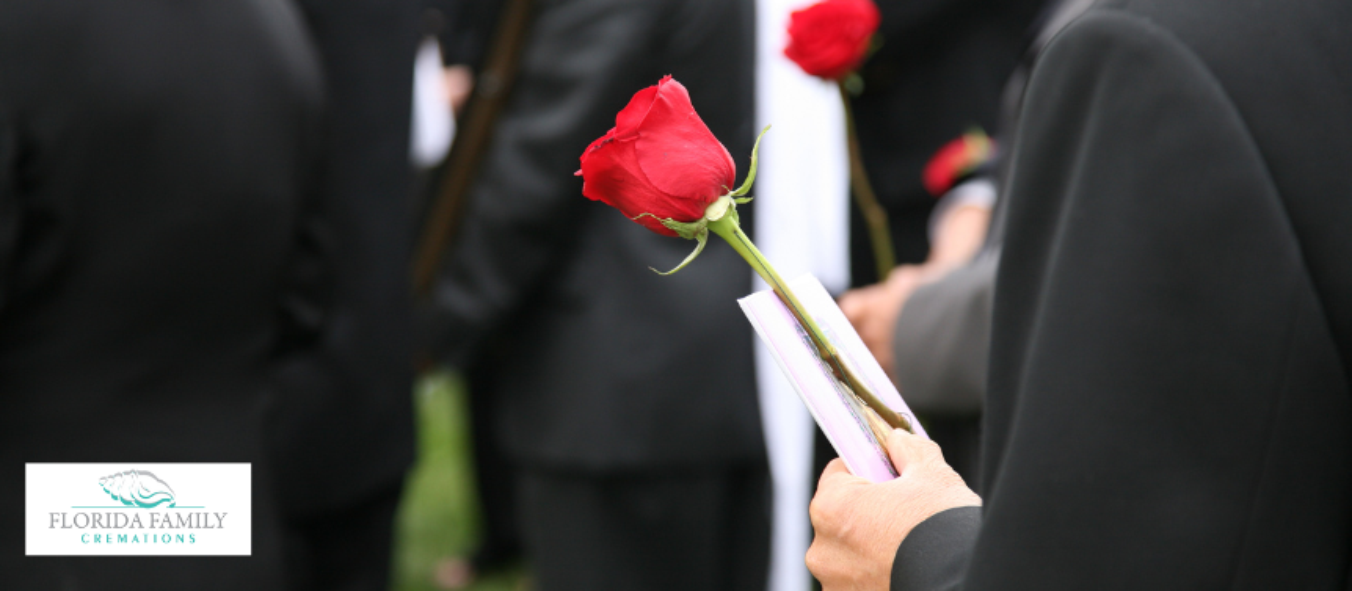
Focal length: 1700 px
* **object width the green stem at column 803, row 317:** 5 mm.
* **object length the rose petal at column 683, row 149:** 58 mm.
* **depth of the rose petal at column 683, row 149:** 776 mm.
